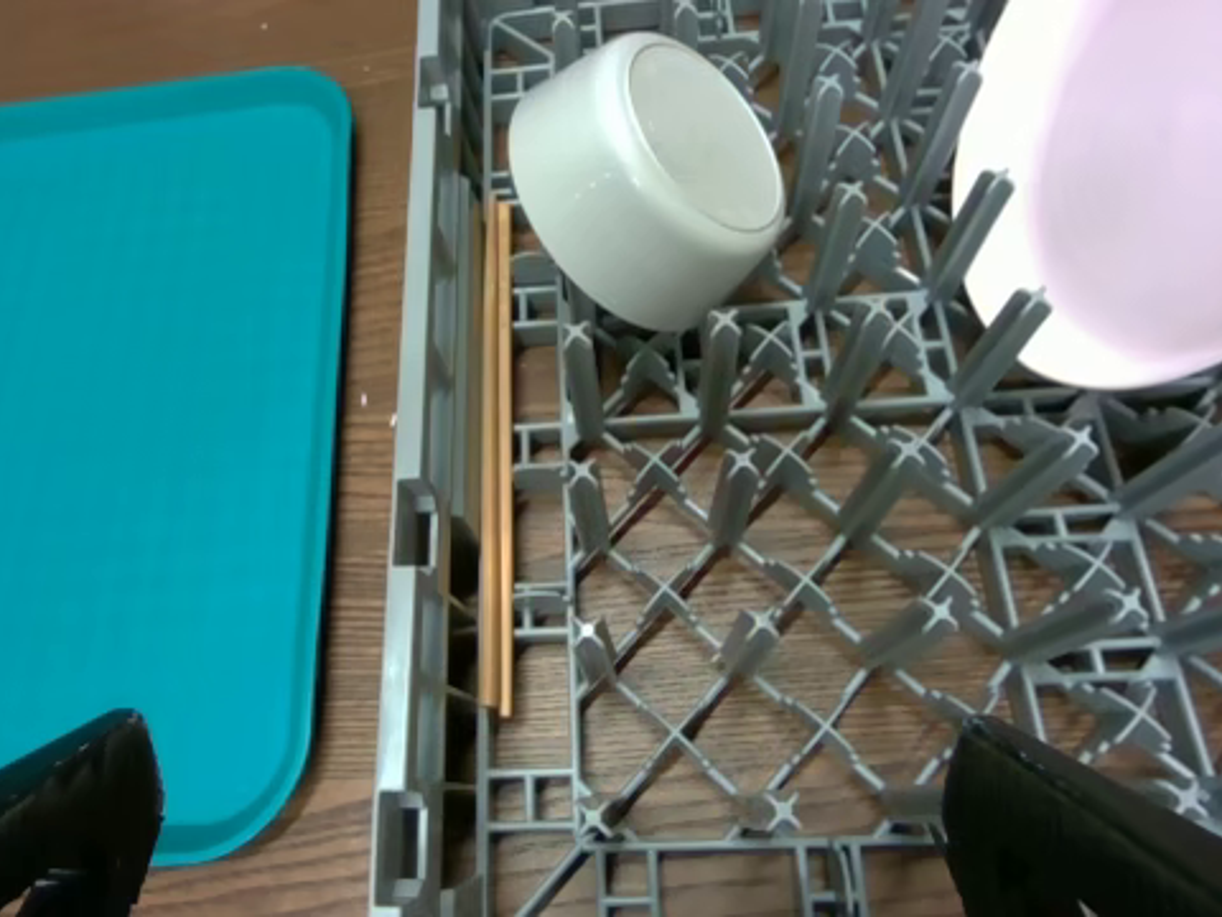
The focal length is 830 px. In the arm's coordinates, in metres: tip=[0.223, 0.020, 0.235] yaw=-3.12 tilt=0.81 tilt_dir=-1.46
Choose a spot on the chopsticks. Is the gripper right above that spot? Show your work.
Chopsticks: pixel (497, 459)
Spot straight below the gripper: (612, 777)
Error right in the picture ≈ -0.044 m
Error up in the picture ≈ 0.125 m
Picture right, in the arm's axes = (cos(yaw), sin(yaw)) = (cos(-3.12), sin(-3.12)) = (-1.000, -0.022)
Picture up, in the arm's axes = (-sin(yaw), cos(yaw)) = (0.022, -1.000)
Move = error right * picture right + error up * picture up = -0.044 * (-1.000, -0.022) + 0.125 * (0.022, -1.000) = (0.047, -0.124) m
New position = tip + move = (0.223, 0.020) + (0.047, -0.124) = (0.270, -0.104) m
Distance to move = sqrt(0.047^2 + (-0.124)^2) = 0.133 m
Lined up (within 0.02 m)? 0.133 >= 0.02, so no
